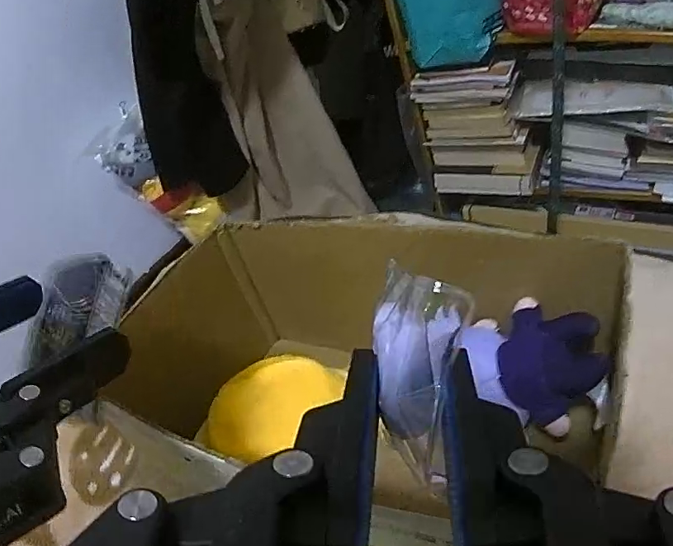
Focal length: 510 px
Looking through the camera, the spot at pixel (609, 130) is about 812 mm away.
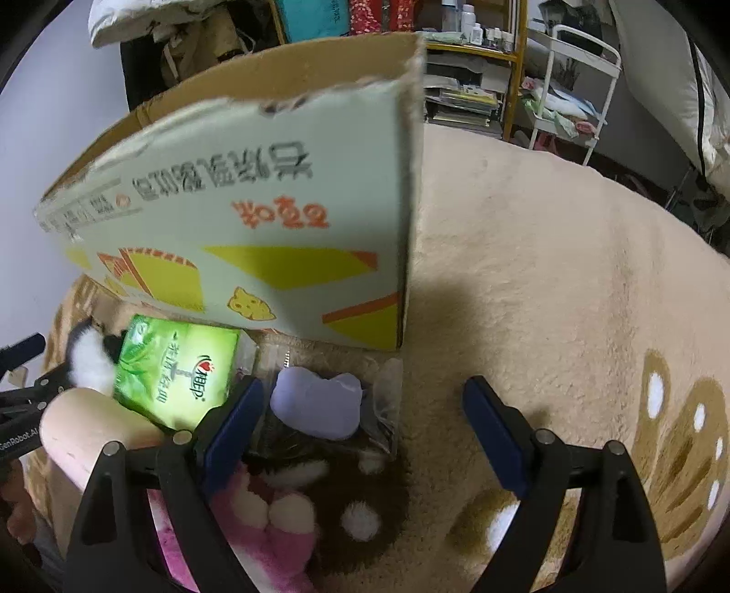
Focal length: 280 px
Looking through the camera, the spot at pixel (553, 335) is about 126 mm away.
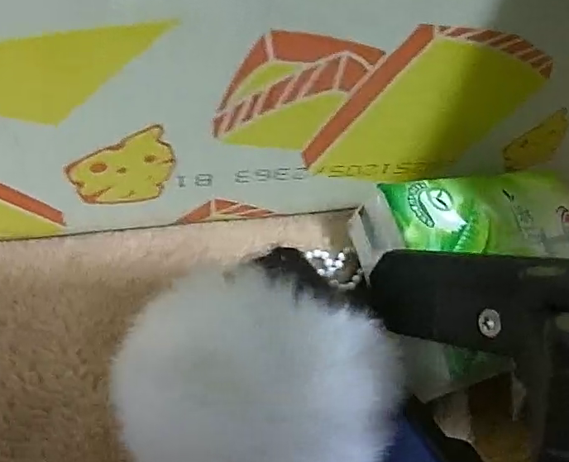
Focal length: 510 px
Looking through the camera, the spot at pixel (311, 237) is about 151 mm away.
